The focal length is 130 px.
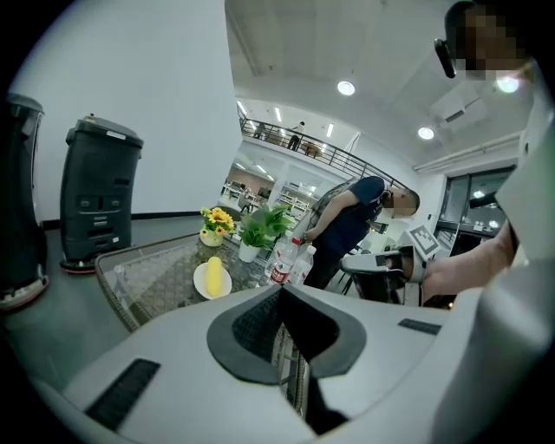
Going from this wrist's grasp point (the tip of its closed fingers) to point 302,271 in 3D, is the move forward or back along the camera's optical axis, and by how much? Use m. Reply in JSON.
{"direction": "forward", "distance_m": 0.342}

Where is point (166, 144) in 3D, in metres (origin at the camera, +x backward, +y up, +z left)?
(-1.258, 1.011, 1.474)

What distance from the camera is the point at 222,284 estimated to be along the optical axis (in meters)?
0.38

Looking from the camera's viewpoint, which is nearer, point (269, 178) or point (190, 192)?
point (190, 192)

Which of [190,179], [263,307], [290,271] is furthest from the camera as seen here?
[190,179]

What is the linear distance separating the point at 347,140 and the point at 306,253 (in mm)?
5916

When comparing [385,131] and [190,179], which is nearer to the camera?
[190,179]

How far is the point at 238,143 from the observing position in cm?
298.8

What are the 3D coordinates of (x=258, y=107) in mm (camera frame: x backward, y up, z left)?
(-4687, 5009, 891)

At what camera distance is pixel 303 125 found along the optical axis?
454.6 centimetres

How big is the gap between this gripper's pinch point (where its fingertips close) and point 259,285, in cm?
45.7

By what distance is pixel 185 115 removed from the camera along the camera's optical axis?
127.2 cm

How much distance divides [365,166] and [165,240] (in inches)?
225.99

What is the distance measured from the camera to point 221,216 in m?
0.59

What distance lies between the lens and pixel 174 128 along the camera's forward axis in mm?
1242

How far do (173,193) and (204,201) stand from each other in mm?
980

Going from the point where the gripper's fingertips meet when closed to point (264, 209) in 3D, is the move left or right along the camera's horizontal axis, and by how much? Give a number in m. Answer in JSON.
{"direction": "left", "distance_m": 0.071}

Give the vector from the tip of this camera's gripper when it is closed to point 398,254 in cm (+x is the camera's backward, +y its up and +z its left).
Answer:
(-5.6, -0.1, -18.7)

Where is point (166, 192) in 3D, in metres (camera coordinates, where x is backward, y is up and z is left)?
(-1.645, 0.437, 1.740)

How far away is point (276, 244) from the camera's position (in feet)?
1.91

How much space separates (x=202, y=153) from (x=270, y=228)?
235.6 cm

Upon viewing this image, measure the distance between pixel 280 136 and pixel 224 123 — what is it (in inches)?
118.28

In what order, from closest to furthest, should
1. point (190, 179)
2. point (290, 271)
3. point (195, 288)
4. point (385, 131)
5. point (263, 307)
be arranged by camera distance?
point (263, 307)
point (195, 288)
point (290, 271)
point (190, 179)
point (385, 131)

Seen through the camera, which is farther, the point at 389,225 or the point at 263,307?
the point at 389,225

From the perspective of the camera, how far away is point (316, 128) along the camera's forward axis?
461.4cm

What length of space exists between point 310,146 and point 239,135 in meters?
2.84

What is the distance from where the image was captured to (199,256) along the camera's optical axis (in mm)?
495
